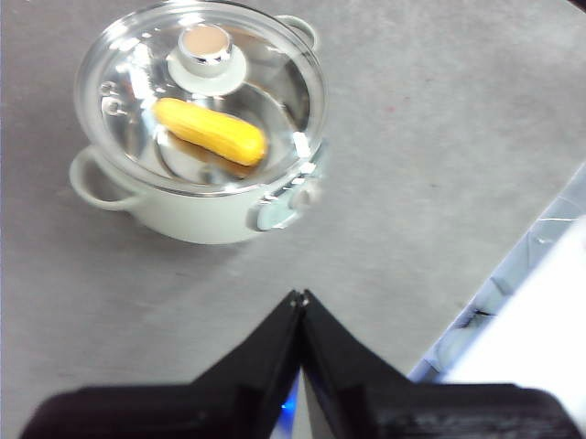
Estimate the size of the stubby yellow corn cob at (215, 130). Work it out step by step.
Real span: about 13.5 cm
Edge pixels: (154, 104), (264, 152)
Span in pixels = sqrt((264 - 154)^2 + (152 - 104)^2) = 120 px
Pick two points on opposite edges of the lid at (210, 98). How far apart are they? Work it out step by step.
Real span: about 23.9 cm
Edge pixels: (75, 98), (324, 98)
Span in pixels = 324 - 75 = 249 px
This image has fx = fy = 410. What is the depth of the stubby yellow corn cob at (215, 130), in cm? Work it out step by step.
Depth = focal length * real span / span in pixels = 410 * 13.5 / 120 = 46.1 cm
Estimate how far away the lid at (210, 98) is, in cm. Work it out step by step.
Depth = focal length * real span / span in pixels = 410 * 23.9 / 249 = 39.4 cm
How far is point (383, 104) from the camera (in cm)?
61.2
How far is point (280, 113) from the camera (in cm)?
52.1
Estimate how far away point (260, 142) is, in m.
0.449
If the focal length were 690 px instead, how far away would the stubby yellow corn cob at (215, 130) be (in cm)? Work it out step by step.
Depth = focal length * real span / span in pixels = 690 * 13.5 / 120 = 77.6 cm
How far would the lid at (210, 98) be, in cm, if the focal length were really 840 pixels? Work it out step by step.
Depth = focal length * real span / span in pixels = 840 * 23.9 / 249 = 80.6 cm
